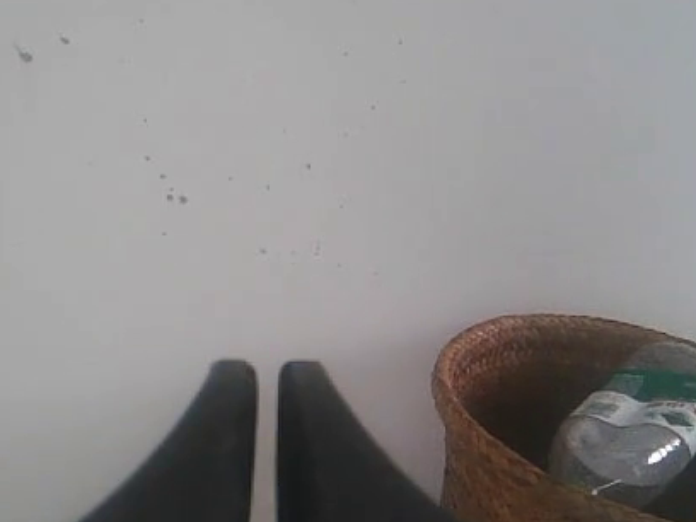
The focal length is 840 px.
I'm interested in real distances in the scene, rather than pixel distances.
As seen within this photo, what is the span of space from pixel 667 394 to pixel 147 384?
1.200 ft

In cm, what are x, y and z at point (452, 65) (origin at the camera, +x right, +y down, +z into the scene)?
(7.5, -14.0, 60.4)

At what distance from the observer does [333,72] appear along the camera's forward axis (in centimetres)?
58.8

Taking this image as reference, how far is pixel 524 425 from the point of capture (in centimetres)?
67.6

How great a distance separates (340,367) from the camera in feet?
2.169

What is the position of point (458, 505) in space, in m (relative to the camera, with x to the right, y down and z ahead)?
(0.071, 0.159, 0.564)

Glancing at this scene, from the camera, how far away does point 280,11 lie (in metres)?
0.567

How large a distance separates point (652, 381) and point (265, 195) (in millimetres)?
299

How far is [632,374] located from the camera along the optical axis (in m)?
0.626

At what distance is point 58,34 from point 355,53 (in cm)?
20.3

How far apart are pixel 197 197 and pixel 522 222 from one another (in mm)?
249

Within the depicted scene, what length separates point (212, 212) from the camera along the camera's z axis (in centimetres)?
60.0

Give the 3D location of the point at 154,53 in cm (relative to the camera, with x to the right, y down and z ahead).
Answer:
(-13.2, -14.1, 56.0)

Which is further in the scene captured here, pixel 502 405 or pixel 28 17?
pixel 502 405

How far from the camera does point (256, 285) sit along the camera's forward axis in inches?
24.59

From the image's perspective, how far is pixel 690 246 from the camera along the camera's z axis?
2.277ft

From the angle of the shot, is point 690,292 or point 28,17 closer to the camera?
point 28,17

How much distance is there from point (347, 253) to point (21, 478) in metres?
0.301

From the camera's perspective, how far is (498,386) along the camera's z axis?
0.654 metres

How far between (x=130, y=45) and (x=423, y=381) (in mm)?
343

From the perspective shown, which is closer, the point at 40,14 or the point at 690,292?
the point at 40,14
